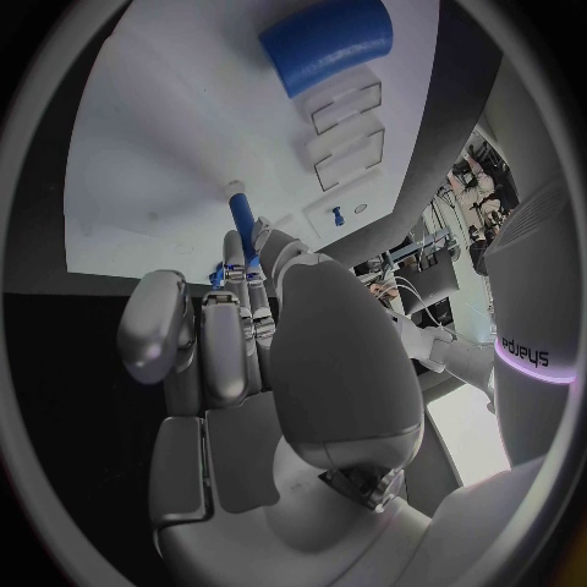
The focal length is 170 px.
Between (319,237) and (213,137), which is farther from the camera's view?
(319,237)

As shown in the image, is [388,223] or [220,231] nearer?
[220,231]

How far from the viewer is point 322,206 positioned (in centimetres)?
20.6

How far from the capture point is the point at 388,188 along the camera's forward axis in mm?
215

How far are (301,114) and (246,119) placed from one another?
40 mm

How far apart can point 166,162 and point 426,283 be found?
1.62 metres

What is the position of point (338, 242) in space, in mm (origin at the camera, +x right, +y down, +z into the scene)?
(119, -96, 380)

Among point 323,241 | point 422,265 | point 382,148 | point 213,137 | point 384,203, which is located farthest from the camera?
point 422,265

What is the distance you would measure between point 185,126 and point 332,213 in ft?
0.67

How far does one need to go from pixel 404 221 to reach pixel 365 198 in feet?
0.91

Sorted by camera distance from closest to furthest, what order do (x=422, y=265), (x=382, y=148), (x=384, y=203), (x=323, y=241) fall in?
1. (x=382, y=148)
2. (x=384, y=203)
3. (x=323, y=241)
4. (x=422, y=265)

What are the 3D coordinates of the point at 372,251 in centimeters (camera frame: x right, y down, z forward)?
(30.8, -12.2, 55.4)

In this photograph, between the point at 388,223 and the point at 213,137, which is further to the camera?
the point at 388,223

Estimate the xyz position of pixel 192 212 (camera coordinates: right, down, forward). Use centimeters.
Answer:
(-9.3, -6.2, 13.7)

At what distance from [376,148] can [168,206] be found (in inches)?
7.49

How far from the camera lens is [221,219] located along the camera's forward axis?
0.545 feet

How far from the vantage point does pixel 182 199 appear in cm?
11.8

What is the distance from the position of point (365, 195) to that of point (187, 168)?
220 millimetres

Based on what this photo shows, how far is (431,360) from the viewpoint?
34.5cm

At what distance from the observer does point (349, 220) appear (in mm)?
271

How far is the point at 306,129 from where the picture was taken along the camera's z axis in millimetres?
107

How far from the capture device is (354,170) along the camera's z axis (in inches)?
5.50

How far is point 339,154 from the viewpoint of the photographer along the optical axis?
118 millimetres
